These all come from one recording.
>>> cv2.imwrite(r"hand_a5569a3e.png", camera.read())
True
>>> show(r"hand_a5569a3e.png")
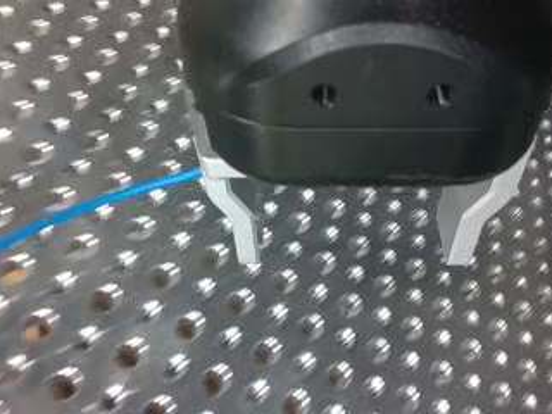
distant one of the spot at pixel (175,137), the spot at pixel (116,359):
The spot at pixel (175,137).
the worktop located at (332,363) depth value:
18.8 cm.
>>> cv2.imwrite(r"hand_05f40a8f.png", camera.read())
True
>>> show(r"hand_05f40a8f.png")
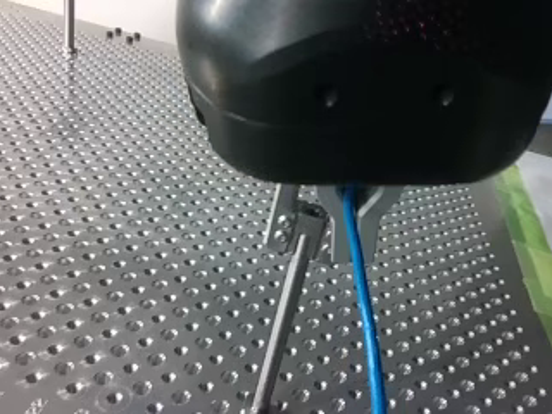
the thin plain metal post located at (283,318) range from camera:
22.8 cm.
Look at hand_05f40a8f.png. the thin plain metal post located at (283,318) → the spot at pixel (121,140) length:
33.5 cm.
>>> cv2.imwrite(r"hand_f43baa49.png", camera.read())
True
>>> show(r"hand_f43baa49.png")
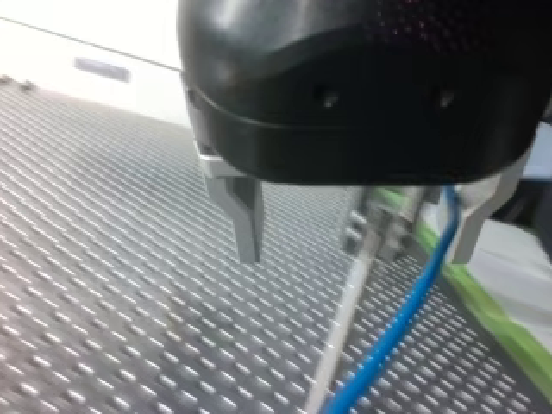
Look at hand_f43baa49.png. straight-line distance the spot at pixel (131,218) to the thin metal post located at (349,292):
27.1 cm.
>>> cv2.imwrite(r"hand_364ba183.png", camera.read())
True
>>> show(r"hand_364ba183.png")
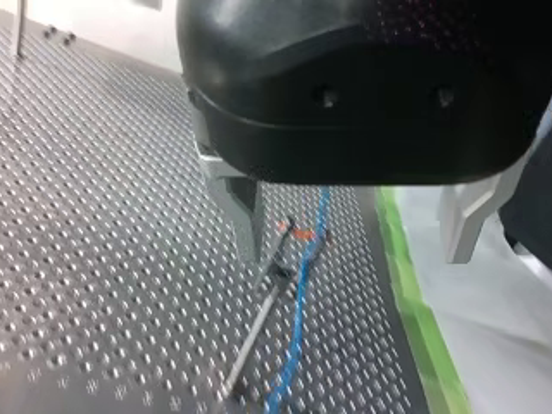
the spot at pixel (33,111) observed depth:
66.9 cm.
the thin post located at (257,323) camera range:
38.5 cm.
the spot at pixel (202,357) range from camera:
43.9 cm.
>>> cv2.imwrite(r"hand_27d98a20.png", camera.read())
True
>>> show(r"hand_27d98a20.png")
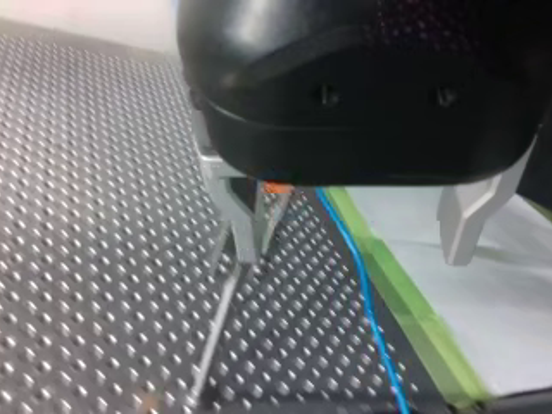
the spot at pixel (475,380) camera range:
42.8 cm.
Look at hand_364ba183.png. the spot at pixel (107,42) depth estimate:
95.1 cm.
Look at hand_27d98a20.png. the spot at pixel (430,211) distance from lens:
68.8 cm.
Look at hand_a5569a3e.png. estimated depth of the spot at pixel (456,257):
16.7 cm.
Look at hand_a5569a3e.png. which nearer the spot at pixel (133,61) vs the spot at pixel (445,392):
The spot at pixel (445,392).
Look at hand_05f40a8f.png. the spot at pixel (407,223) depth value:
48.0 cm.
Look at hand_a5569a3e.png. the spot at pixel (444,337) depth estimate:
21.1 cm.
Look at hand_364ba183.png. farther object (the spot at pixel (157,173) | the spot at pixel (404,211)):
The spot at pixel (404,211).
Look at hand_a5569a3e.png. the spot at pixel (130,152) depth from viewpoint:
20.7 cm.
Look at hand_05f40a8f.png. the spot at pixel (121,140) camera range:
50.8 cm.
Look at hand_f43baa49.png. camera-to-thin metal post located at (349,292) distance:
22.7 cm.
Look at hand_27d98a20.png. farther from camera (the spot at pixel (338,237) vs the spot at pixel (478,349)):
The spot at pixel (338,237).
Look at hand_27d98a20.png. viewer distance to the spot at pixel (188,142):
63.2 cm.
